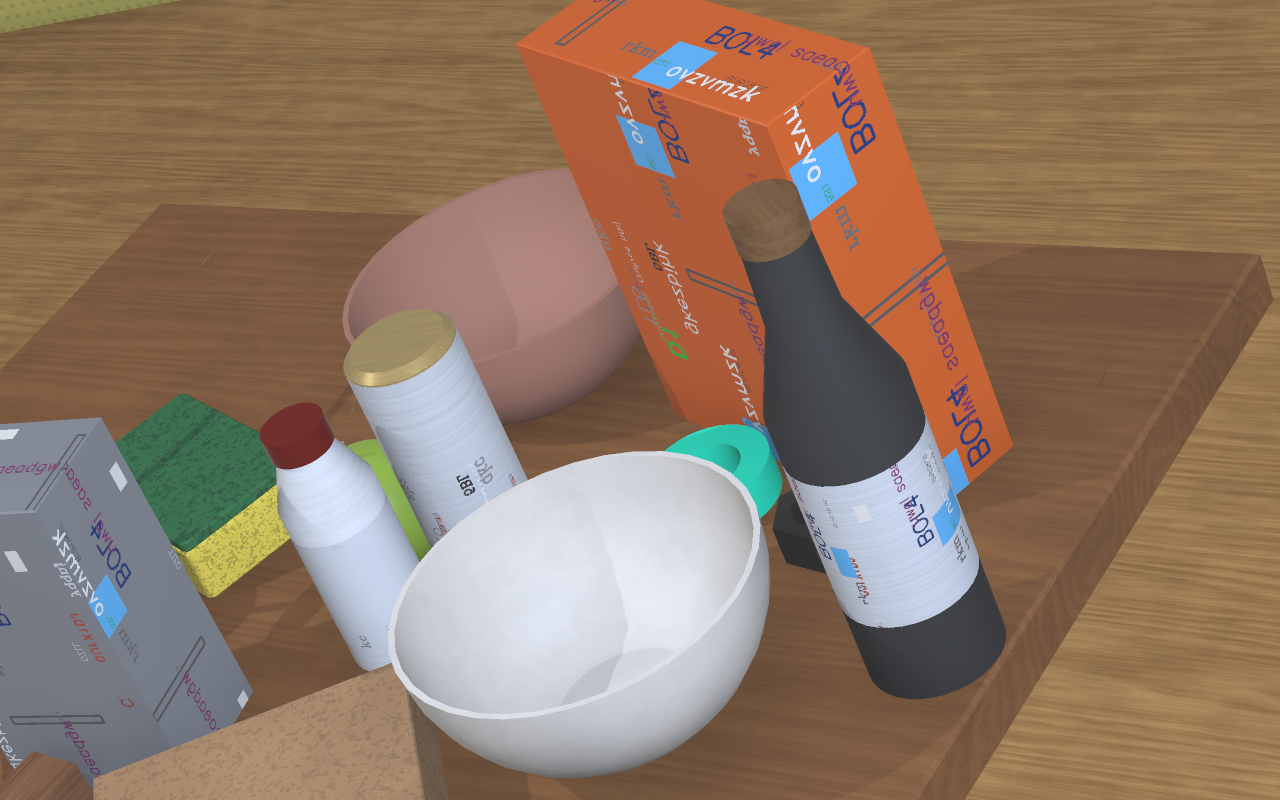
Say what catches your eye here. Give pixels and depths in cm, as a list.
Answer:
- box [719, 129]: 135.1 cm

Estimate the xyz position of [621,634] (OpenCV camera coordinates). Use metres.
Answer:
(-0.008, 0.102, 1.435)

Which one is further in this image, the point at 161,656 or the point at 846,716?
the point at 161,656

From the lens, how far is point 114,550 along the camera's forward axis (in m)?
1.421

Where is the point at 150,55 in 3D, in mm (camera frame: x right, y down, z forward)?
(-635, -447, 4264)

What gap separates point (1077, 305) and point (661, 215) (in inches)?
8.38

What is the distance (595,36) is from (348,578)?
0.859 ft

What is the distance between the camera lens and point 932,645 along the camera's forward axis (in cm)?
132.6

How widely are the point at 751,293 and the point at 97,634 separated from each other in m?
0.318

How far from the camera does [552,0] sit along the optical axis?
399.0 centimetres

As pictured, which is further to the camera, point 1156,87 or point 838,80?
point 1156,87

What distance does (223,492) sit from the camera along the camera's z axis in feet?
5.189

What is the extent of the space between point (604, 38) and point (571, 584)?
23.9cm

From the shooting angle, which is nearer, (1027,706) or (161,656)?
(161,656)

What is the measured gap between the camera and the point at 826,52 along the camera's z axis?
134.7 cm

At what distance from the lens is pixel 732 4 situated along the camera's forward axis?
3.821 metres

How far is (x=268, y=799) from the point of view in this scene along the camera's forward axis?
1376 millimetres

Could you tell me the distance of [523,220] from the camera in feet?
5.473
